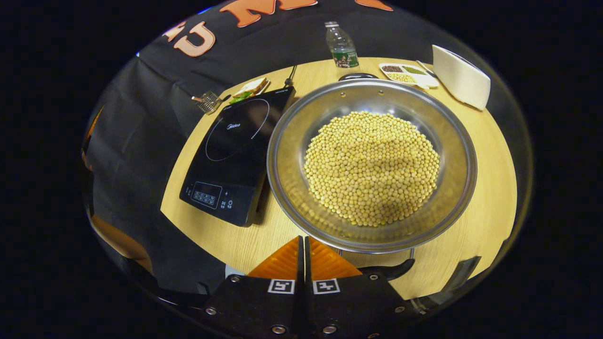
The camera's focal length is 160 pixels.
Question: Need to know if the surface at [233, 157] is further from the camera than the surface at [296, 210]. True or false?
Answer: true

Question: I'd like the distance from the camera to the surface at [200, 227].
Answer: About 26.9 centimetres from the camera.

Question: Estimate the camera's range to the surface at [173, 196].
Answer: Close to 37.3 centimetres.

